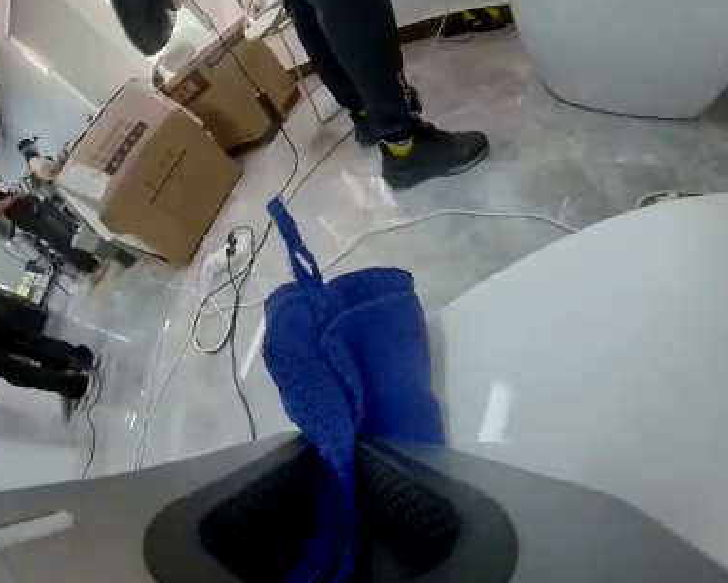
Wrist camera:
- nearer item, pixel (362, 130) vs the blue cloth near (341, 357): the blue cloth near (341, 357)
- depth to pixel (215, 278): 99.1 cm
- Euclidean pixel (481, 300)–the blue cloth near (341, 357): 7.5 cm
